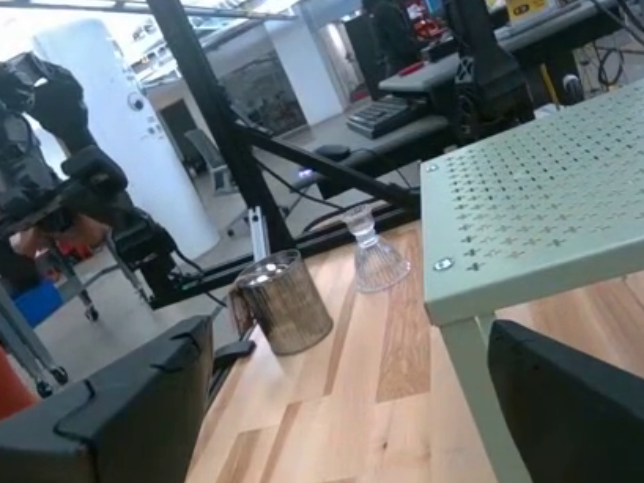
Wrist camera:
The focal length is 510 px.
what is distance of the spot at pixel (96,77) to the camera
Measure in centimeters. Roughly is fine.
About 336 cm

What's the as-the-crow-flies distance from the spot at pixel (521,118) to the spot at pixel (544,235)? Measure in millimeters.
About 527 mm

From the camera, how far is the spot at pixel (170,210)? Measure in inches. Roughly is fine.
About 140 in

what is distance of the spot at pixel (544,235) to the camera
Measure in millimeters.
About 210 mm

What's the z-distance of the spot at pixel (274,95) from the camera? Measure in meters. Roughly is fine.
About 4.13 m

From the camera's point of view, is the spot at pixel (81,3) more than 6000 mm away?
No

